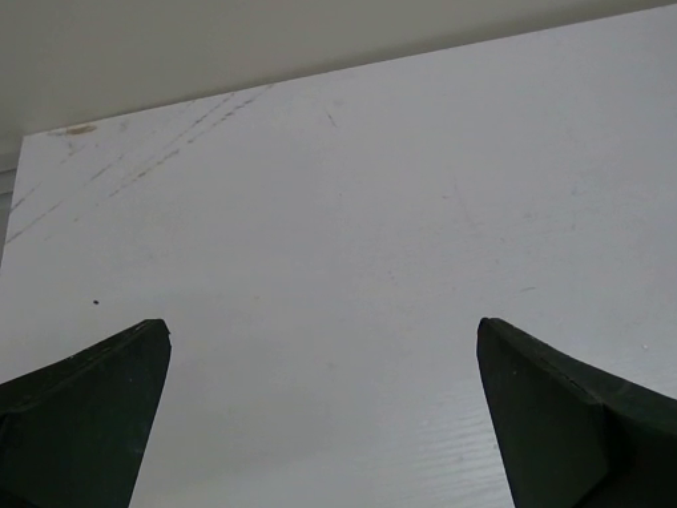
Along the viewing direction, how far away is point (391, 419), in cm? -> 32.7 cm
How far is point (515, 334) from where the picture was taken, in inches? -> 4.9 in
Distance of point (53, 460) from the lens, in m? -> 0.091 m
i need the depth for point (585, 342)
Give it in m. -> 0.344 m
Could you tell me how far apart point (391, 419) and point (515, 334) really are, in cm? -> 22.1 cm
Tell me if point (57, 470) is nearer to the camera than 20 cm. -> yes
